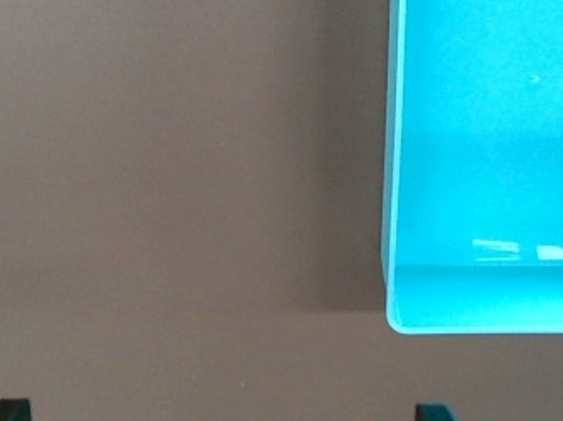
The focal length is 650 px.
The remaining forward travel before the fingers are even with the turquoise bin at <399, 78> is 254 millimetres.
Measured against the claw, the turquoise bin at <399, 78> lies right.
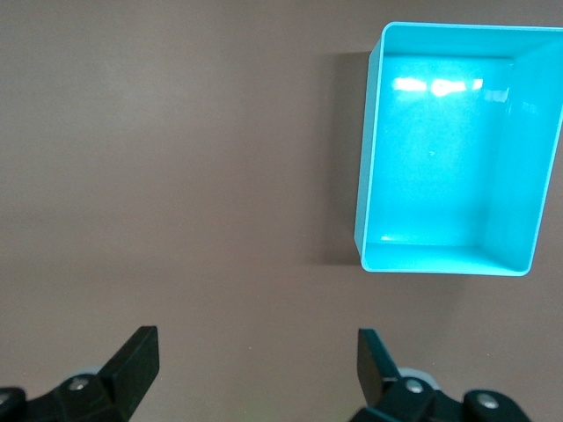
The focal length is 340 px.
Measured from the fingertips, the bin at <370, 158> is 345 millimetres away.
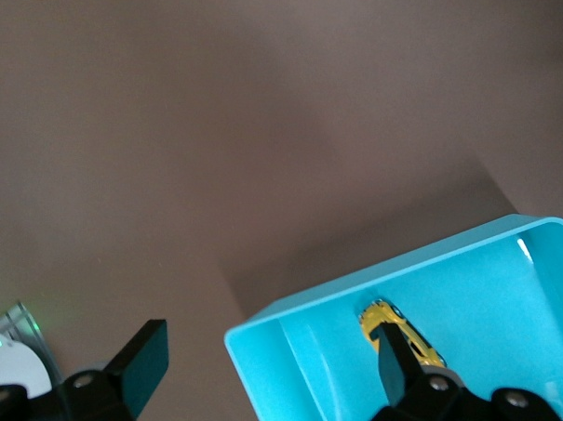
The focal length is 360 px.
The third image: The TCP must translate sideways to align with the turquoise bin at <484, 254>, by 204 millimetres to the right.
